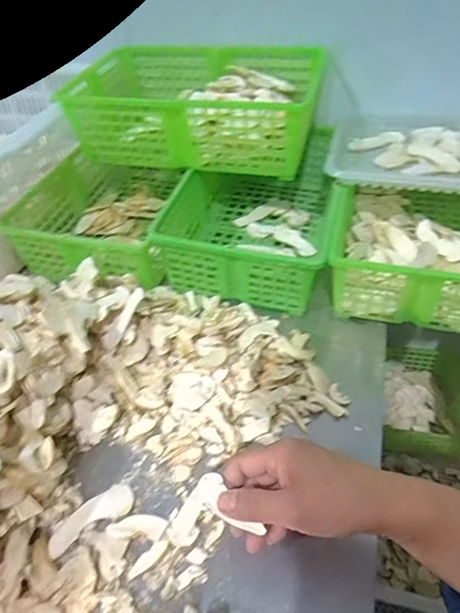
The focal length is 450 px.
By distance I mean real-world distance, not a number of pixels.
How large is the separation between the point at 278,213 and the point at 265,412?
35.9cm

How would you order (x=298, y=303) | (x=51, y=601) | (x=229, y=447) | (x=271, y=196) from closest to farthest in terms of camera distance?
(x=51, y=601) < (x=229, y=447) < (x=298, y=303) < (x=271, y=196)

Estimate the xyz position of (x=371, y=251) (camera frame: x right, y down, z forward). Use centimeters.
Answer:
(18.7, -7.3, 59.6)

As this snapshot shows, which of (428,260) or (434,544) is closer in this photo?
(434,544)

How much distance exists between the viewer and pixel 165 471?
1.474ft

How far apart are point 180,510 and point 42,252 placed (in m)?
0.386

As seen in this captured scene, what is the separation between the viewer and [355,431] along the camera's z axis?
1.537ft

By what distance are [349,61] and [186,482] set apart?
0.674m

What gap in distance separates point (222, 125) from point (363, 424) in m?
0.399

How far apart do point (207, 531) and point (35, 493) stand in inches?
6.08

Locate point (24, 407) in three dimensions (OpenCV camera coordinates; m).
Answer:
(-0.196, 0.096, 0.429)

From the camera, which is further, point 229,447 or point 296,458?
point 229,447

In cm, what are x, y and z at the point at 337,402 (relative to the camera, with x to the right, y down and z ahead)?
(11.6, 10.4, 48.8)

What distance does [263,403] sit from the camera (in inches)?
19.04

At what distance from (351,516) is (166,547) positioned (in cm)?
17.2

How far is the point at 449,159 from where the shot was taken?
60.6 cm

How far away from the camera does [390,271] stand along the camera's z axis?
1.585 ft

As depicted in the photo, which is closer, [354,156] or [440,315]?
[440,315]

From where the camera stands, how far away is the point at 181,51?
72.4 cm

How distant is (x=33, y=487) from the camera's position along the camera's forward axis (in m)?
0.391

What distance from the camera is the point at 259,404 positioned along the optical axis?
1.586ft

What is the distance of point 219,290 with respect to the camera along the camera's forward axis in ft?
1.930

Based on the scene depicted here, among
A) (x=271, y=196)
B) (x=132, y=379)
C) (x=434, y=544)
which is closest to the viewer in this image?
(x=434, y=544)
